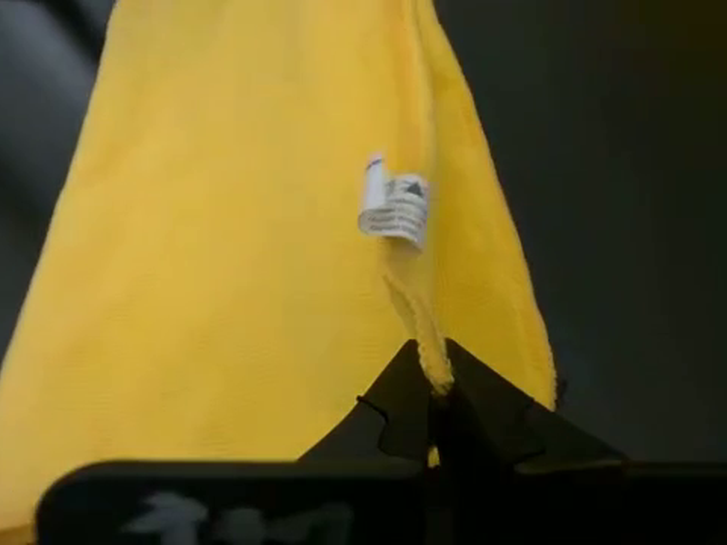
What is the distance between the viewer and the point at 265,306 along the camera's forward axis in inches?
6.84

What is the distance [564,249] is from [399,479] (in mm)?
140

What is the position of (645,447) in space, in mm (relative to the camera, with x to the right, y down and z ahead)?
(72, 45, 122)

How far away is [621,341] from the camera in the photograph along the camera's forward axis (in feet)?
0.450

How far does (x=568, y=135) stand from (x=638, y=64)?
0.044m

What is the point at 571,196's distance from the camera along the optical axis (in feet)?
0.546

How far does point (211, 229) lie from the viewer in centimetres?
20.2

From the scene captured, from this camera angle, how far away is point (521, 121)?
0.625ft

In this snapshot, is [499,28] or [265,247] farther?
[499,28]

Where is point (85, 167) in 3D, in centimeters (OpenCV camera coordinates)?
(-13.8, -5.2, 24.9)

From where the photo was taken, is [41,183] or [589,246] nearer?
[589,246]

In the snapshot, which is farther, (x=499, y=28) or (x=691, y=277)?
(x=499, y=28)

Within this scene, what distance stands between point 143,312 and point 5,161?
18.0cm

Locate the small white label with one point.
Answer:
[394,205]

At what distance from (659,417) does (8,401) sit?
222 mm

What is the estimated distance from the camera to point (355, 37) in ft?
0.754

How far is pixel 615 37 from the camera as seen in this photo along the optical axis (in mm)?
198

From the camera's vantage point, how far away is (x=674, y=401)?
125 millimetres
